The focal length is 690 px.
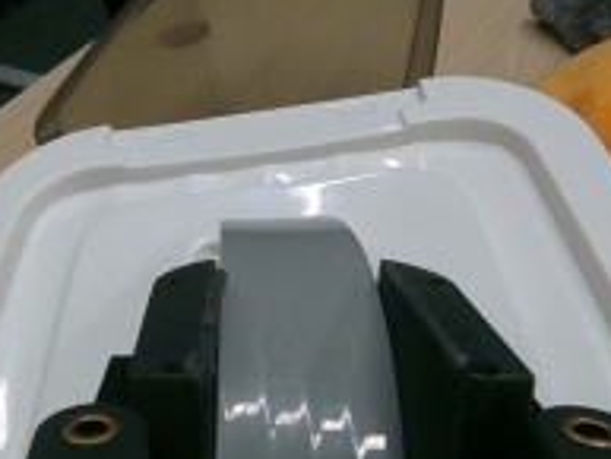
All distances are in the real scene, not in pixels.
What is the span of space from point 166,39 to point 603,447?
377 mm

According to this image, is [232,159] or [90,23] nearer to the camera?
[232,159]

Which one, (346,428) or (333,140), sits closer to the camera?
(346,428)

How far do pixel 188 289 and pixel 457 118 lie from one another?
125 mm

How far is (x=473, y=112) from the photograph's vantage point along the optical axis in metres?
0.198

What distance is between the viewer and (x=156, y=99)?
0.391 meters

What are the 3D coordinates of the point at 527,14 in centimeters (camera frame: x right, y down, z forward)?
(17.5, -17.1, 57.9)

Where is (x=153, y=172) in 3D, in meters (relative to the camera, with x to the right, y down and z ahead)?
(-0.046, -0.017, 0.204)

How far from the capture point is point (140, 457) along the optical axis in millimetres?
63

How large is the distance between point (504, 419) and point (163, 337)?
40 mm

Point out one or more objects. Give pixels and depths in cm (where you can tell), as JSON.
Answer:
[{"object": "smoky clear plastic box", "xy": [264, 42]}, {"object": "white lid", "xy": [517, 210], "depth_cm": 18.2}]

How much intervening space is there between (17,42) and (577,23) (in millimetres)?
2215

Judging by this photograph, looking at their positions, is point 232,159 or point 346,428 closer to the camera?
point 346,428

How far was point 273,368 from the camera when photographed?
0.089m

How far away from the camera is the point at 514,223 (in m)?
0.180

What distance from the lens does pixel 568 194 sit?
17.4cm

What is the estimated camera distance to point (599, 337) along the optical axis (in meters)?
0.143

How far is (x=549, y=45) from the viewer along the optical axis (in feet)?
1.771
